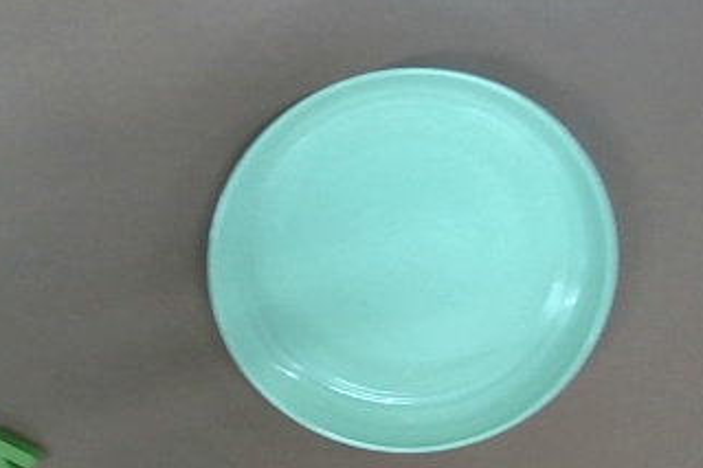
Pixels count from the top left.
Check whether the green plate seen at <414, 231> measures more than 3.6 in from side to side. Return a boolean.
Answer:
true
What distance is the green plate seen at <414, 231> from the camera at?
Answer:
It's roughly 43.3 cm from the lens.
